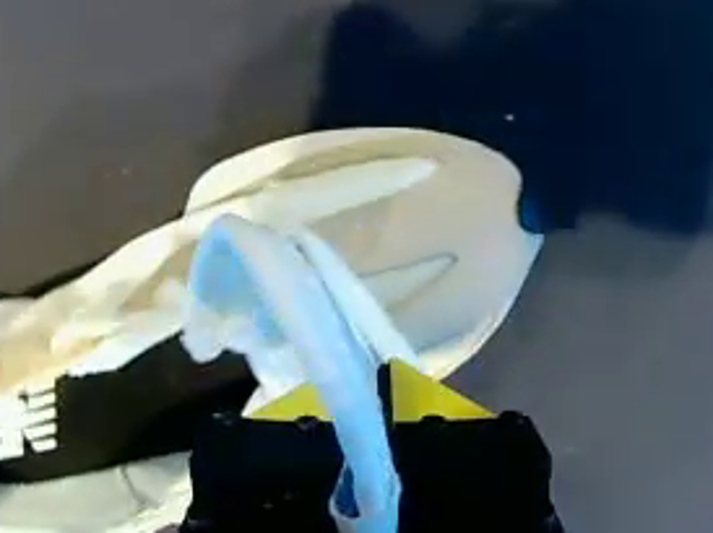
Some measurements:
Roughly how far is the surface at 534,362 from the shoe @ 131,331 in the actual scene? No need to be exact. Answer in a sentence.
distance from the surface at 534,362 to the shoe @ 131,331 is roughly 0.17 meters
Say how far the surface at 696,508 is from the surface at 638,339. No need to be exact. Answer in a sentence.
The Euclidean distance from the surface at 696,508 to the surface at 638,339 measures 0.15 meters.
Give me the range from the camera to the shoe @ 131,331. No need to be exact. Answer in a sentence.
Relative to the camera, the shoe @ 131,331 sits at a depth of 0.18 meters.
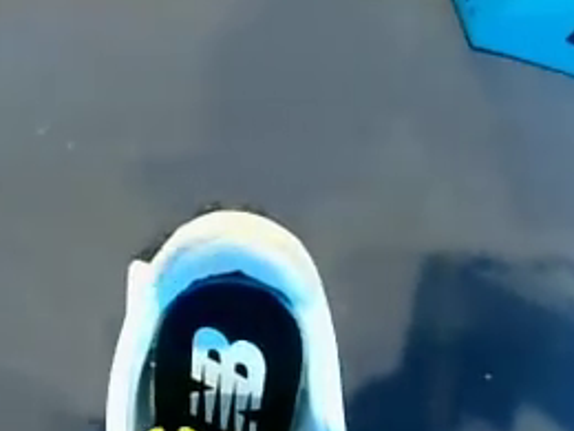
Roughly how far is the black insole @ 226,361 from the surface at 36,208 in the actual scene? No need to be exact. Answer in a sentence.
distance from the black insole @ 226,361 to the surface at 36,208 is roughly 0.15 meters
Say how far the surface at 442,5 is from the surface at 553,421. No need to be exact. Answer in a sentence.
The Euclidean distance from the surface at 442,5 to the surface at 553,421 measures 0.33 meters.
Give me the range from the camera to the surface at 115,215. No need to be exact. Answer in a sentence.
Relative to the camera, the surface at 115,215 sits at a depth of 0.25 meters.
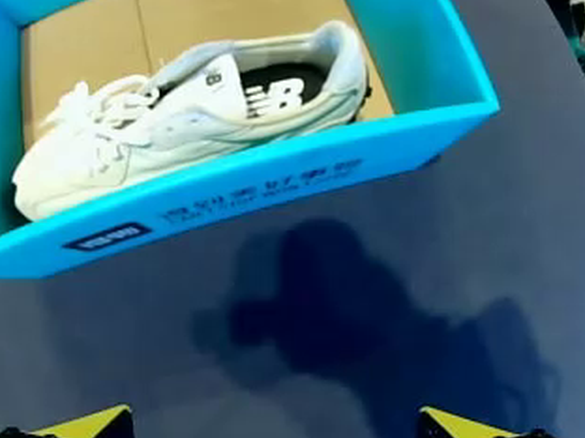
Roughly how far is the surface at 419,77 from the surface at 512,96 in the actual scene? No need to be exact. Answer in a sentence.
distance from the surface at 419,77 to the surface at 512,96 is roughly 0.17 meters
Say how far the surface at 14,405 is from the surface at 220,380. No need to be exact. Answer in a sentence.
The Euclidean distance from the surface at 14,405 to the surface at 220,380 measures 0.22 meters.
Give me the range from the camera to the surface at 512,96. No need to be exact. Answer in a sentence.
Relative to the camera, the surface at 512,96 sits at a depth of 0.38 meters.
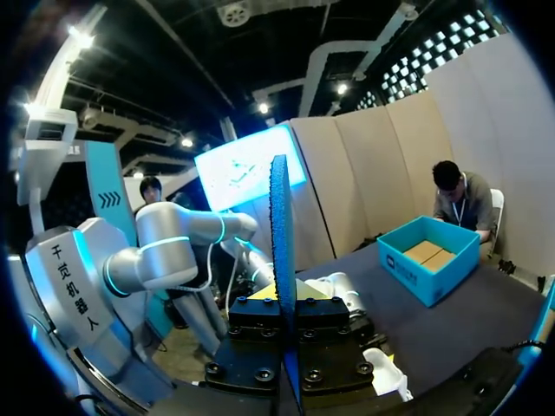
Roughly how far is the surface at 419,99 from the surface at 338,244 in the actual scene? No need to be exact. Answer in a sentence.
distance from the surface at 419,99 to the surface at 338,244 is roughly 2.16 meters
Say how far the surface at 246,58 is from the surface at 305,251. No need to be exact. Answer in a sentence.
The Euclidean distance from the surface at 246,58 to the surface at 305,251 measures 3.89 meters.
Give me the range from the camera to the surface at 217,137. No need to be exact. Answer in a sentence.
Relative to the camera, the surface at 217,137 sits at a depth of 4.88 meters.
